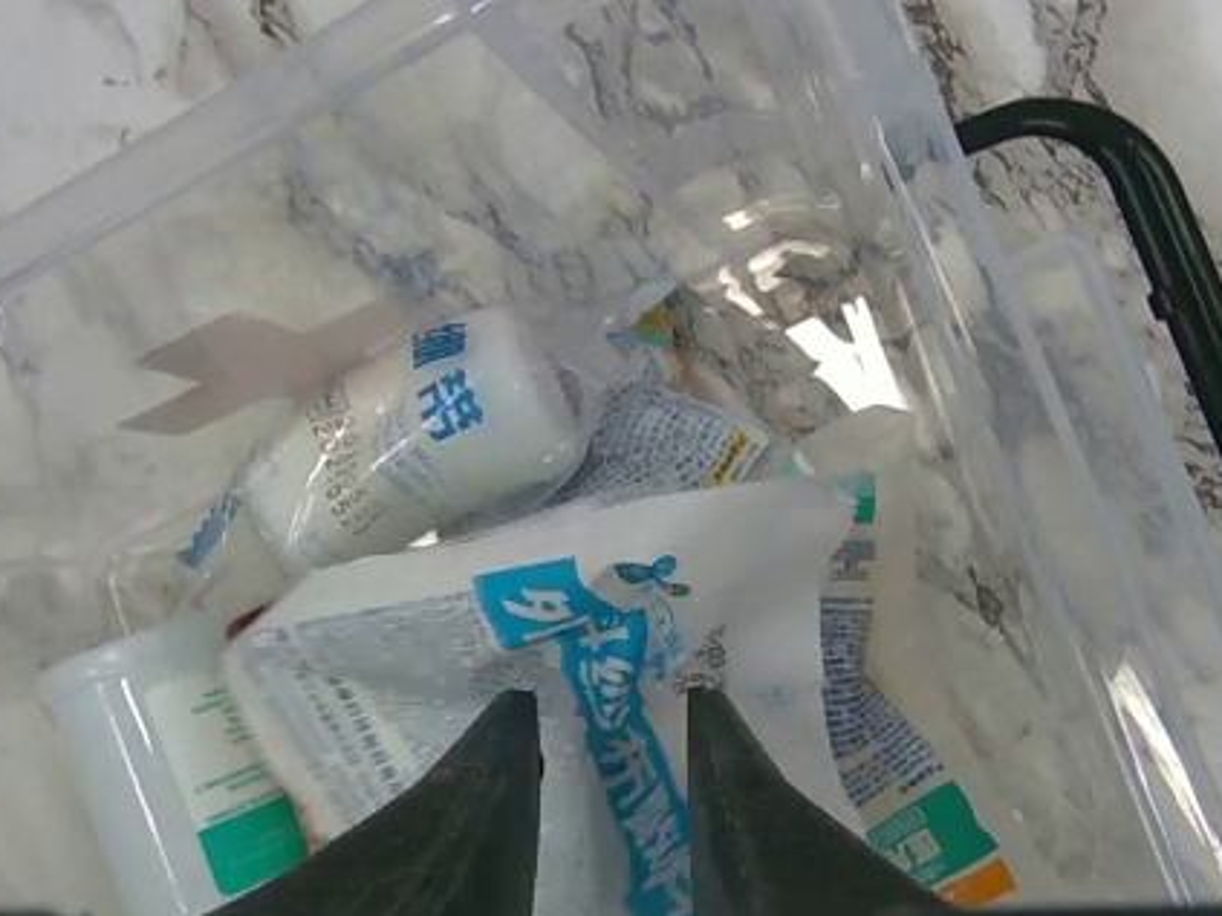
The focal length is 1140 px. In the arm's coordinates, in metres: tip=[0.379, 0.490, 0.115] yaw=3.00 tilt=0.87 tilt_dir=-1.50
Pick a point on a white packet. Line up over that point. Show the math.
White packet: pixel (579, 605)
Spot straight below the gripper: (629, 702)
Error right in the image ≈ -0.004 m
Error up in the image ≈ 0.014 m
Image right, in the arm's axes = (cos(yaw), sin(yaw)) = (cos(3.00), sin(3.00)) = (-0.990, 0.141)
Image up, in the arm's axes = (-sin(yaw), cos(yaw)) = (-0.141, -0.990)
Move = error right × image right + error up × image up = -0.004 × (-0.990, 0.141) + 0.014 × (-0.141, -0.990) = (0.002, -0.014) m
Target = tip + move = (0.379, 0.490) + (0.002, -0.014) = (0.381, 0.476) m
Length of the move = √(0.002² + (-0.014)²) = 0.014 m
Lined up before the move (within 0.02 m)? 0.014 < 0.02, so yes
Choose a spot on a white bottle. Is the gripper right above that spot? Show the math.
White bottle: pixel (452, 423)
Spot straight below the gripper: (629, 702)
Error right in the image ≈ -0.035 m
Error up in the image ≈ 0.040 m
Image right, in the arm's axes = (cos(yaw), sin(yaw)) = (cos(3.00), sin(3.00)) = (-0.990, 0.141)
Image up, in the arm's axes = (-sin(yaw), cos(yaw)) = (-0.141, -0.990)
Move = error right × image right + error up × image up = -0.035 × (-0.990, 0.141) + 0.040 × (-0.141, -0.990) = (0.029, -0.045) m
Target = tip + move = (0.379, 0.490) + (0.029, -0.045) = (0.408, 0.445) m
Length of the move = √(0.029² + (-0.045)²) = 0.054 m
Lined up (within 0.02 m)? 0.054 ≥ 0.02, so no
